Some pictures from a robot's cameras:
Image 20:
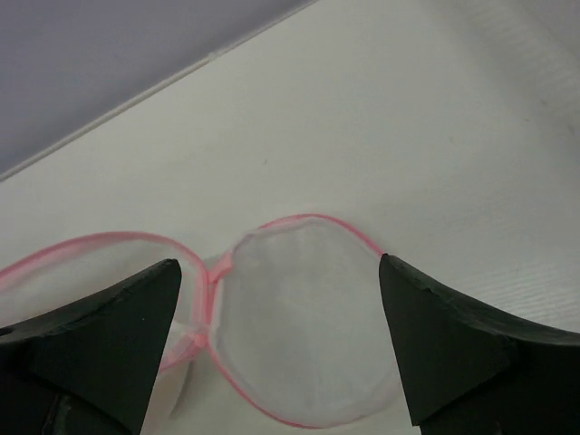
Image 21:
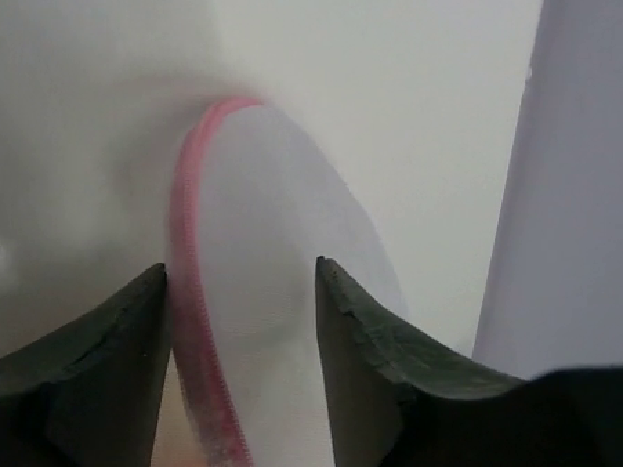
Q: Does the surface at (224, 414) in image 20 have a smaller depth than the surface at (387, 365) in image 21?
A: nope
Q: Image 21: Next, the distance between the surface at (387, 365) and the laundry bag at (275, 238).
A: 0.169 meters
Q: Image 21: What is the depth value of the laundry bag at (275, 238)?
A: 0.246 meters
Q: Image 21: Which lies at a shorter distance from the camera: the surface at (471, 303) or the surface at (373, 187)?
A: the surface at (373, 187)
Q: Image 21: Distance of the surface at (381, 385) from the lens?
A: 0.074 meters
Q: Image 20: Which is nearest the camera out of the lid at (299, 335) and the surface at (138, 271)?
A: the lid at (299, 335)
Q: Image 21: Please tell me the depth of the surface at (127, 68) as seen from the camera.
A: 0.159 meters
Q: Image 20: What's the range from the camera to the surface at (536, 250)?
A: 0.253 meters
